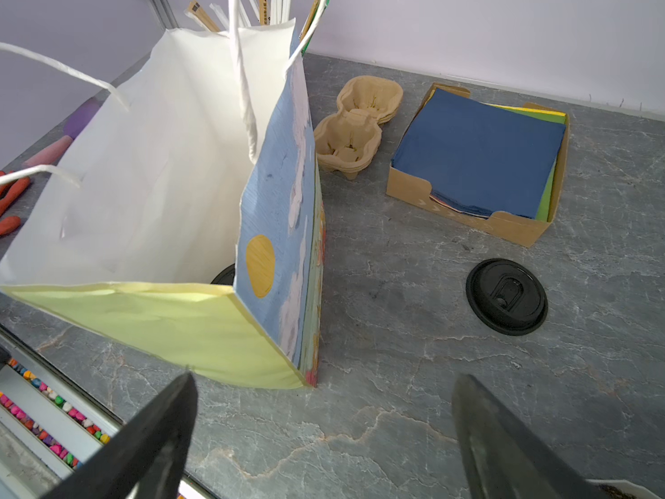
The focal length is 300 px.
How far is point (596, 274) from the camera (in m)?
0.380
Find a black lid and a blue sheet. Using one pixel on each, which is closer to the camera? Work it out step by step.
Black lid: at (505, 292), depth ≈ 36.2 cm
Blue sheet: at (484, 152), depth ≈ 44.3 cm
Comparison: 36.2 < 44.3
Answer: black lid
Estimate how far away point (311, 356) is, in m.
0.319
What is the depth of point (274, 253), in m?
0.170
